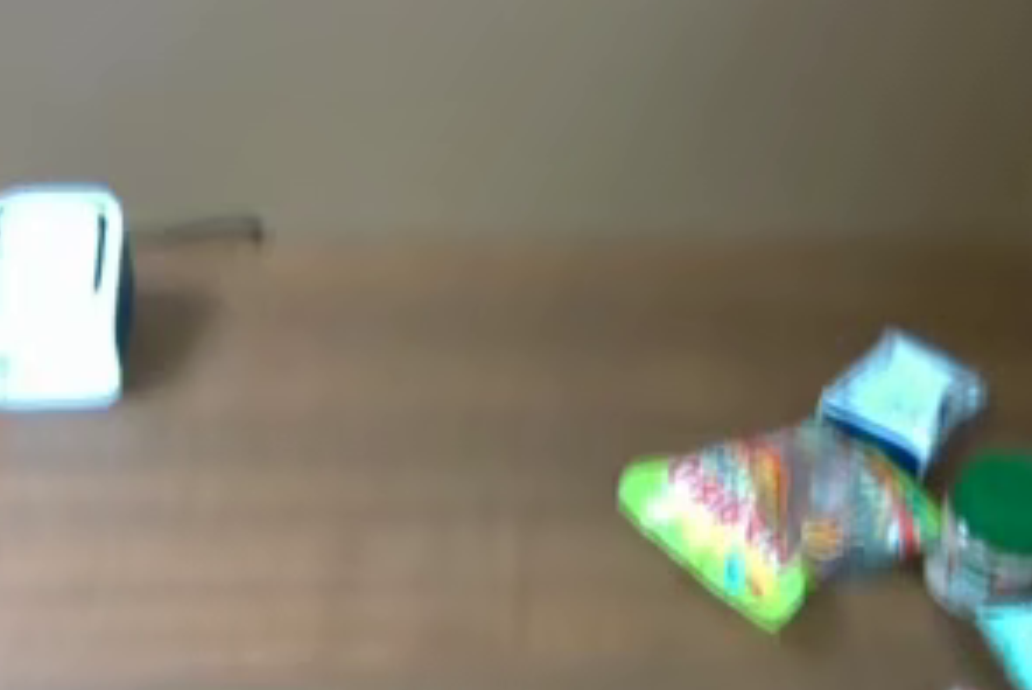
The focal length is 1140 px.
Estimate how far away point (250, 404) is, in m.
0.77
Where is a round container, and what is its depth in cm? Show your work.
Position in the image: (1012, 509)
Endpoints: (978, 612), (1031, 452)
Span in the image = √((1031 − 978)² + (612 − 452)²) = 169 px
True span ≈ 10.0 cm
Depth = focal length × true span / span in the image = 1140 × 10.0 / 169 = 67.5 cm
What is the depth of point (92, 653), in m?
0.62
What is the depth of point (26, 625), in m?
0.63
